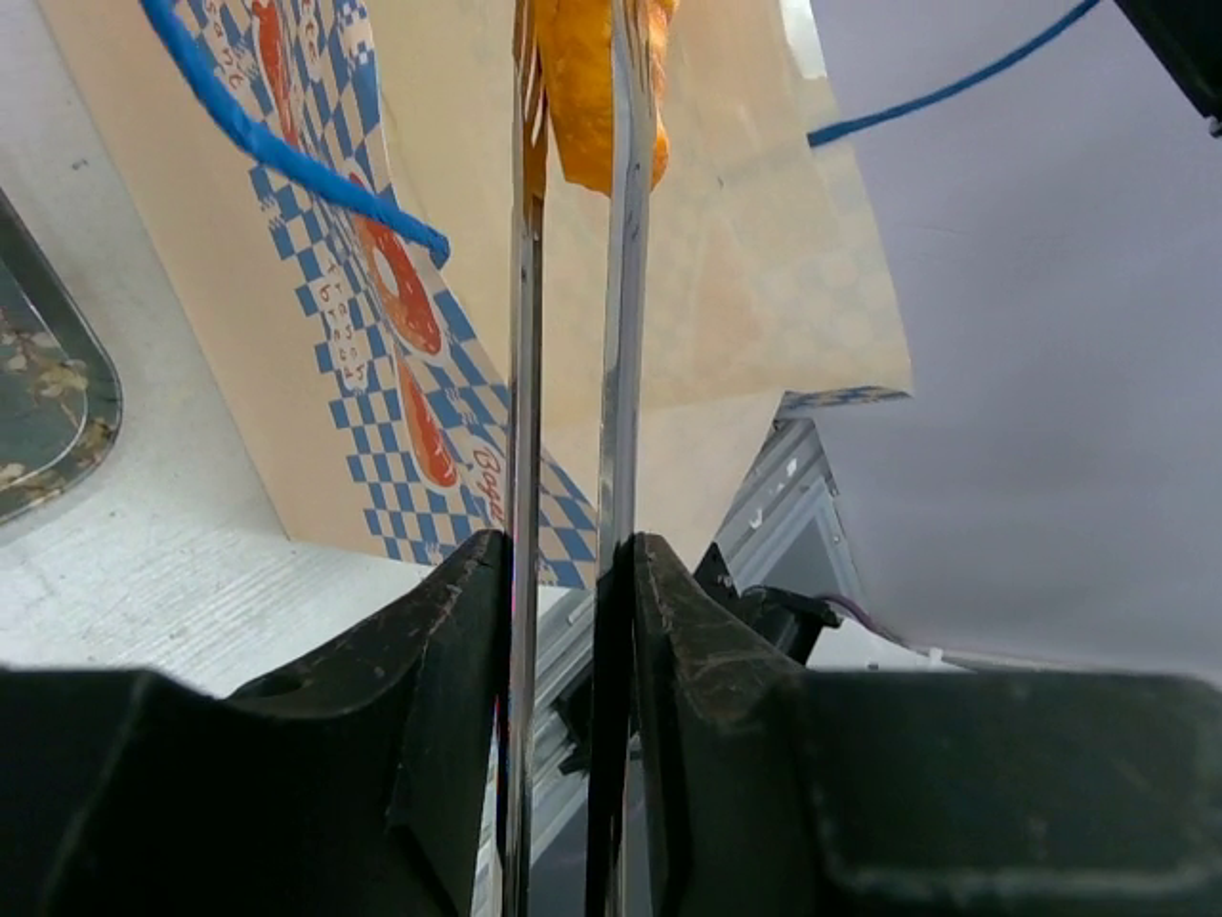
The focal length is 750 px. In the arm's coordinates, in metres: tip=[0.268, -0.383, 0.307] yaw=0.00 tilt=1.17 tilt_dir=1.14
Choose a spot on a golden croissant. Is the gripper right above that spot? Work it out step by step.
Golden croissant: at (575, 115)
Where the gripper would land: (157, 544)
Offset right in the picture ~ -0.023 m (as if seen from straight overhead; perspective puts the point's pixel right of the landing spot)
Offset up in the picture ~ 0.071 m
Picture right, in the arm's axes = (cos(yaw), sin(yaw)) = (cos(0.00), sin(0.00)) = (1.000, 0.000)
Picture up, in the arm's axes = (-sin(yaw), cos(yaw)) = (0.000, 1.000)
Move = offset right * picture right + offset up * picture up = -0.023 * (1.000, 0.000) + 0.071 * (0.000, 1.000) = (-0.023, 0.071) m
Goal = tip + move = (0.268, -0.383) + (-0.023, 0.071) = (0.245, -0.312) m
Length of the move = sqrt((-0.023)**2 + 0.071**2) = 0.075 m
Lined up (within 0.02 m)? 0.075 >= 0.02, so no
